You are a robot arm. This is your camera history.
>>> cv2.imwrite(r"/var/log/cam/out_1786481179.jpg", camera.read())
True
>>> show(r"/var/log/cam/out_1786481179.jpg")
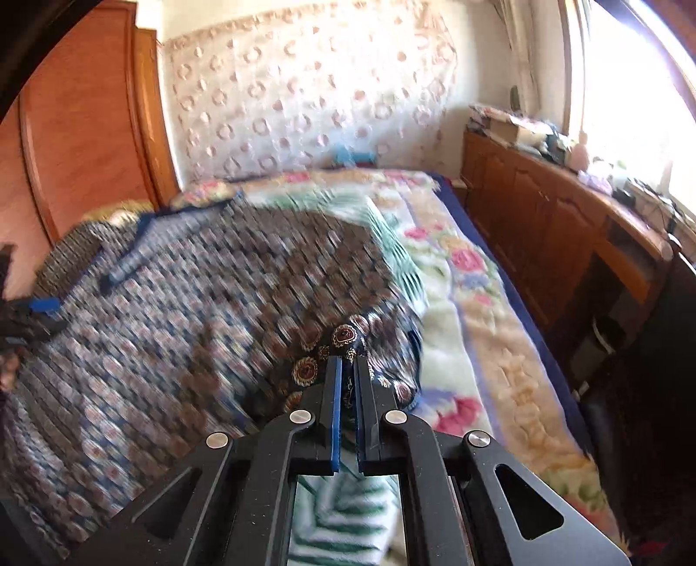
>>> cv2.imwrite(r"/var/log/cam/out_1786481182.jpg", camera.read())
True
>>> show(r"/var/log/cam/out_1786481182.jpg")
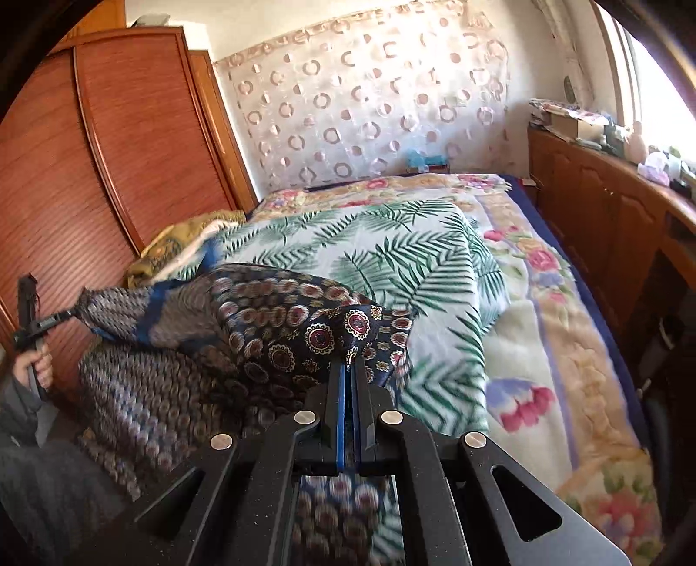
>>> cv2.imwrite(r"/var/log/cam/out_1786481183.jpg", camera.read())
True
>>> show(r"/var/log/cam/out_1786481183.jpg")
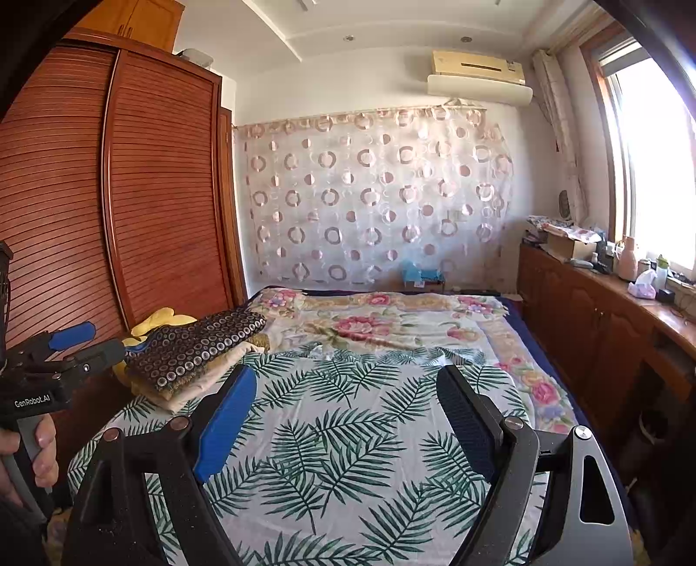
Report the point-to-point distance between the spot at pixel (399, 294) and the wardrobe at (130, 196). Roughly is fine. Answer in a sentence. They're about 1378 mm apart.
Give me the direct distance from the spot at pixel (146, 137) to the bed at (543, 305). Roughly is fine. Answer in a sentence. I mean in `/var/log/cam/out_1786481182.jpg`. My estimate is 1515 mm.
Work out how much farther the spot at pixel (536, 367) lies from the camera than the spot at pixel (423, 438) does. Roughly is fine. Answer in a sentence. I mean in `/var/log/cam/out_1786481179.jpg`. The gap is 357 mm.
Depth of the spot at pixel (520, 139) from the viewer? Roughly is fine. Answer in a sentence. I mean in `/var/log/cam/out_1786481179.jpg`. The camera is 1065 mm from the spot at pixel (520, 139).
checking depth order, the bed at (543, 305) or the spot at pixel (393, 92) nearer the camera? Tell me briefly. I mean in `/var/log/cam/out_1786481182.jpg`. The bed at (543, 305).
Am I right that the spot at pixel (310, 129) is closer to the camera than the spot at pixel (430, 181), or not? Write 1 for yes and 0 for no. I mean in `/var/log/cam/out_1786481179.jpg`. 0
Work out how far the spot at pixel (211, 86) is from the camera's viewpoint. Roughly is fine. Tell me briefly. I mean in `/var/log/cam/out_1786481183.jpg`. Roughly 958 mm from the viewpoint.
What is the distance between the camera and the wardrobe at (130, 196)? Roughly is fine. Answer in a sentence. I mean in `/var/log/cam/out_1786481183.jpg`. The depth is 690 mm.
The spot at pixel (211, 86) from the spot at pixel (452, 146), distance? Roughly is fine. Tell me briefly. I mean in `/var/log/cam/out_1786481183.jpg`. roughly 1650 mm
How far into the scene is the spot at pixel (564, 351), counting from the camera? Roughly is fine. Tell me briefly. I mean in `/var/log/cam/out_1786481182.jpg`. Roughly 384 mm from the viewpoint.
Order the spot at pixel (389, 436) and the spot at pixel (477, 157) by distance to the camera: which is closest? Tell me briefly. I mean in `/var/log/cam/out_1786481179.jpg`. the spot at pixel (389, 436)
